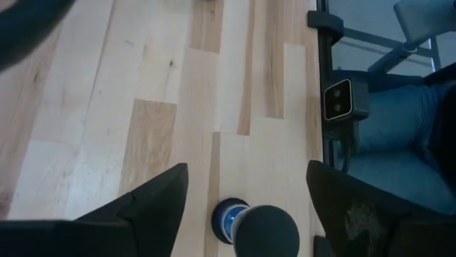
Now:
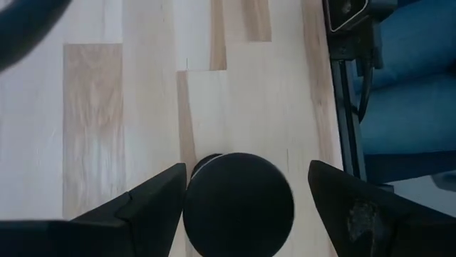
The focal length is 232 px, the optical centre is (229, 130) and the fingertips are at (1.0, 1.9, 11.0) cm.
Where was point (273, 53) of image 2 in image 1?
[283, 128]
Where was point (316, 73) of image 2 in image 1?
[312, 146]
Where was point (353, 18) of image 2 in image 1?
[340, 116]
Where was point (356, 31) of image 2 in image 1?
[342, 123]
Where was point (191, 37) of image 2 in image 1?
[227, 108]
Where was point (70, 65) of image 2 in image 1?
[137, 114]
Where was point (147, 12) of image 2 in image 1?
[199, 85]
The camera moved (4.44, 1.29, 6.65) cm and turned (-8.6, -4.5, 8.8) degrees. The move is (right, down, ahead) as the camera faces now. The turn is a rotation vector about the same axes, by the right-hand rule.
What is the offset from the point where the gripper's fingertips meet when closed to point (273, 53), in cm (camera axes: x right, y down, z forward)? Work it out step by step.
In image 1: (283, 128)
Lens distortion: small
Without the rotation = (283, 128) rotated by (8.6, 4.5, -8.8) degrees = (300, 83)
Parallax in y = 83 − 53 = 30 px
Pixels from centre = 83 − 130 = -47 px
Depth = (focal length × move down − pixels from centre × move ahead) / parallax = (232 × 1.29 − (-47) × 6.65) / 30 = (299.28 − (-312.55)) / 30 = 611.83 / 30 = 20.4 cm
Right of the camera = (x − centre x) × depth / focal length = (273 − 229) × 20.4 / 232 = 3.9 cm
Down from the camera = (y − centre y) × depth / focal length = (53 − 130) × 20.4 / 232 = -6.8 cm
Offset = (right, down, depth) − fingertips = (3.9, -6.8, 20.4) − (1.0, 1.9, 11.0) = (2.9, -8.7, 9.4) cm
If I closed now, would that point be between the fingertips? no
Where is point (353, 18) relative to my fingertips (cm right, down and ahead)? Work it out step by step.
In image 1: (340, 116)
Lens distortion: small
Without the rotation = (340, 116) rotated by (8.6, 4.5, -8.8) degrees = (360, 60)
Parallax in y = 60 − 18 = 42 px
Pixels from centre = 60 − 130 = -70 px
Depth = (focal length × move down − pixels from centre × move ahead) / parallax = (232 × 1.29 − (-70) × 6.65) / 42 = (299.28 − (-465.5)) / 42 = 764.78 / 42 = 18.2 cm
Right of the camera = (x − centre x) × depth / focal length = (353 − 229) × 18.2 / 232 = 9.7 cm
Down from the camera = (y − centre y) × depth / focal length = (18 − 130) × 18.2 / 232 = -8.8 cm
Offset = (right, down, depth) − fingertips = (9.7, -8.8, 18.2) − (1.0, 1.9, 11.0) = (8.7, -10.7, 7.2) cm
If I closed now, would that point be between the fingertips? no
